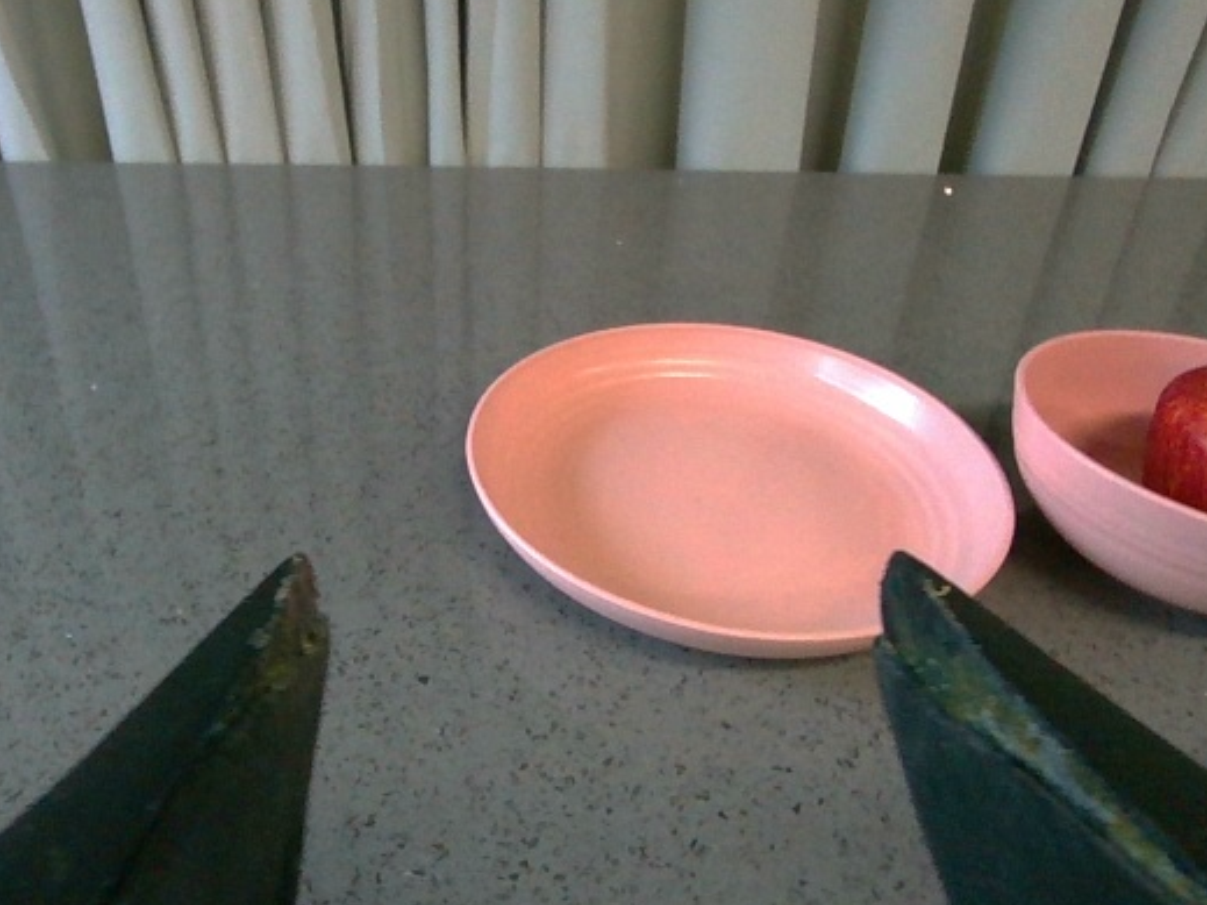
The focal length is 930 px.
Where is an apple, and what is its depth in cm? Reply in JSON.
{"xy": [1191, 450], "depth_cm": 31.1}
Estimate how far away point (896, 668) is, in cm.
9.2
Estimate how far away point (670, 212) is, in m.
0.648
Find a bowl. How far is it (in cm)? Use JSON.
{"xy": [1089, 387], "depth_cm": 36.3}
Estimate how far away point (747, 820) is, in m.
0.238
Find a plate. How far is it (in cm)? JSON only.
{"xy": [717, 485], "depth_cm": 35.9}
